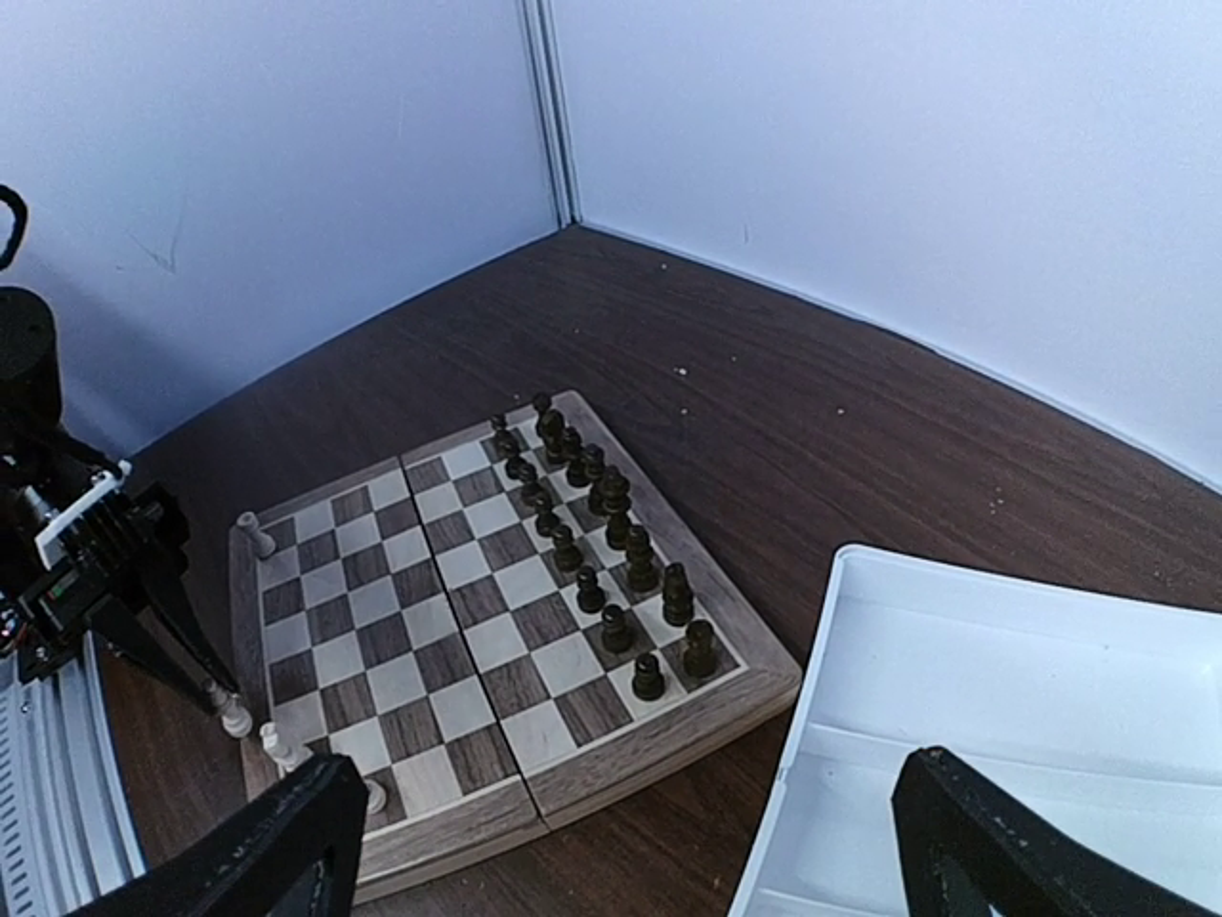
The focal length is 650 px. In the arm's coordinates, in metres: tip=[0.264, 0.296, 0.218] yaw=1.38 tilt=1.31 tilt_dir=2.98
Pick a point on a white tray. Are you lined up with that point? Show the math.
White tray: pixel (1075, 696)
Spot straight below the gripper: below the image
Gap right in the image ≈ 0.224 m
Gap up in the image ≈ 0.094 m
Image right, in the arm's axes = (cos(yaw), sin(yaw)) = (cos(1.38), sin(1.38)) = (0.190, 0.982)
Image up, in the arm's axes = (-sin(yaw), cos(yaw)) = (-0.982, 0.190)
Move = gap right · image right + gap up · image up = 0.224 · (0.190, 0.982) + 0.094 · (-0.982, 0.190) = (-0.050, 0.238) m
New position = tip + move = (0.264, 0.296) + (-0.050, 0.238) = (0.214, 0.534) m
Length of the move = √((-0.050)² + 0.238²) = 0.243 m
Lined up (within 0.02 m)? 0.243 ≥ 0.02, so no
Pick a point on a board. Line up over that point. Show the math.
Board: pixel (413, 639)
Spot straight below the gripper: below the image
Gap right in the image ≈ -0.138 m
Gap up in the image ≈ 0.161 m
Image right, in the arm's axes = (cos(yaw), sin(yaw)) = (cos(1.38), sin(1.38)) = (0.190, 0.982)
Image up, in the arm's axes = (-sin(yaw), cos(yaw)) = (-0.982, 0.190)
Move = gap right · image right + gap up · image up = -0.138 · (0.190, 0.982) + 0.161 · (-0.982, 0.190) = (-0.184, -0.105) m
New position = tip + move = (0.264, 0.296) + (-0.184, -0.105) = (0.080, 0.191) m
Length of the move = √((-0.184)² + (-0.105)²) = 0.212 m
Lined up before moving (within 0.02 m)? 0.212 ≥ 0.02, so no
